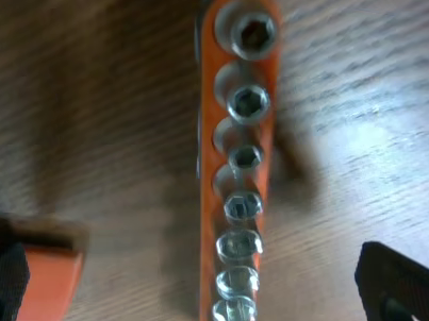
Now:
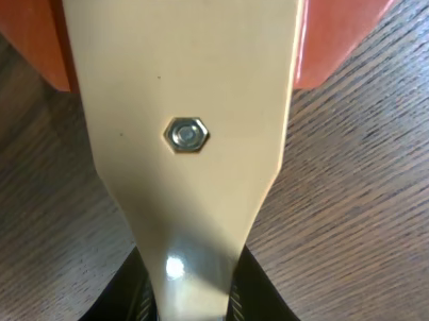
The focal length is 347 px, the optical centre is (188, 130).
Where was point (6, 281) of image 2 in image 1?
out of view
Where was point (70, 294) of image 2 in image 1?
out of view
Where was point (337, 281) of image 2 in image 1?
out of view
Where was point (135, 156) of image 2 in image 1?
out of view
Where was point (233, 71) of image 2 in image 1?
out of view
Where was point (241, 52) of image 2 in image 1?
out of view
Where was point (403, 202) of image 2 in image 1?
out of view
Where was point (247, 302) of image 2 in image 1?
on the gripper
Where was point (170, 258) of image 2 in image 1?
out of view
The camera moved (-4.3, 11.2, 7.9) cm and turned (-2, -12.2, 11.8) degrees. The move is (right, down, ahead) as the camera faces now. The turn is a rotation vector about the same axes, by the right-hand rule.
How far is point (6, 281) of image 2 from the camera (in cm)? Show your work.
Same point in image 1: out of view, so can't triangulate
Depth ≈ 10.6 cm
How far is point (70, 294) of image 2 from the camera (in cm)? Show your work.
Same point in image 1: out of view, so can't triangulate
Depth ≈ 10.8 cm
